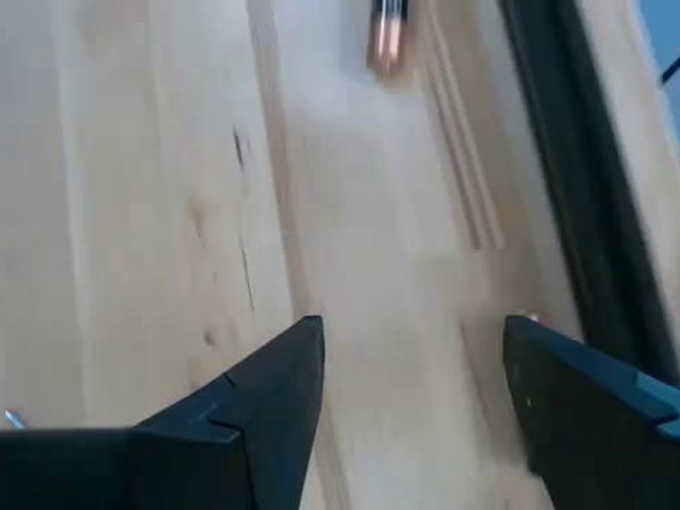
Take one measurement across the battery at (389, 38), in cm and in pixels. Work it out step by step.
True size ~ 1.3 cm
Edge pixels: (371, 36), (406, 40)
Size in pixels = sqrt((406 - 371)**2 + (40 - 36)**2) = 35 px
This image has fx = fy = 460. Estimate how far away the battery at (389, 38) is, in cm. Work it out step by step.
Distance = focal length * true size / size in pixels = 460 * 1.3 / 35 = 17.1 cm
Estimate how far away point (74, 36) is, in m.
0.196
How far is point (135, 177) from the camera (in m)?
0.183
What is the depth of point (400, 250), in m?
0.163
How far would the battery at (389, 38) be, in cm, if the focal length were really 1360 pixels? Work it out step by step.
Distance = focal length * true size / size in pixels = 1360 * 1.3 / 35 = 50.5 cm
